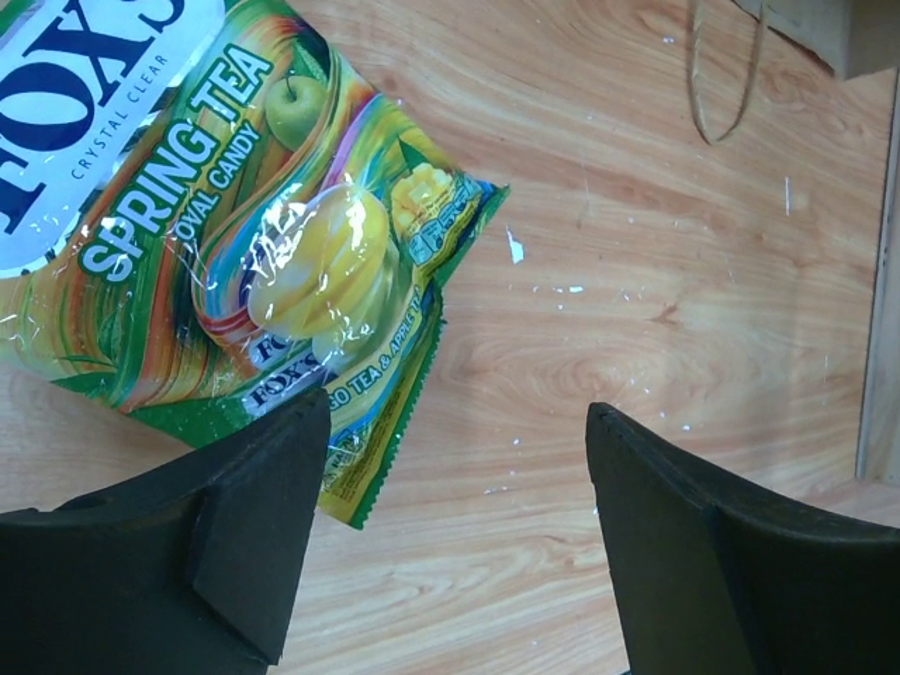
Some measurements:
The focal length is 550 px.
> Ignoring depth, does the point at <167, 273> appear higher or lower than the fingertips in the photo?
In the photo, the point at <167, 273> appears higher than the fingertips.
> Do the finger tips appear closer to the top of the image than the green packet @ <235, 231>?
No.
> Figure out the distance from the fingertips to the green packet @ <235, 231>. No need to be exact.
About 8cm from the green packet @ <235, 231>.
